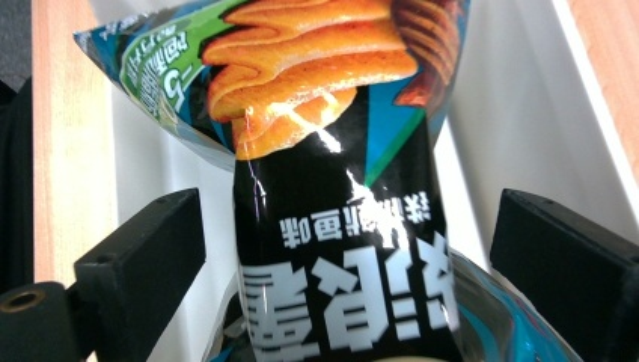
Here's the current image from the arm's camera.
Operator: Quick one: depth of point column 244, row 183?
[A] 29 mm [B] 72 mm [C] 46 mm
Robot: [B]
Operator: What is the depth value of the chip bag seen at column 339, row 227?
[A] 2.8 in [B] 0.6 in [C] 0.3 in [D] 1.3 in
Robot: [A]
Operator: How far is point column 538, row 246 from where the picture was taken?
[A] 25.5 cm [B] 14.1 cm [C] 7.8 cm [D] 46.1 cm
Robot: [C]
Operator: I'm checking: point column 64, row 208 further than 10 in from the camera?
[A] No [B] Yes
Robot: [A]
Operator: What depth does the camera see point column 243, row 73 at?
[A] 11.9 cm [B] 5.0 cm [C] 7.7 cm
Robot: [C]
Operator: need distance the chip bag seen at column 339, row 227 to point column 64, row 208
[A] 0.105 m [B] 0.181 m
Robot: [B]
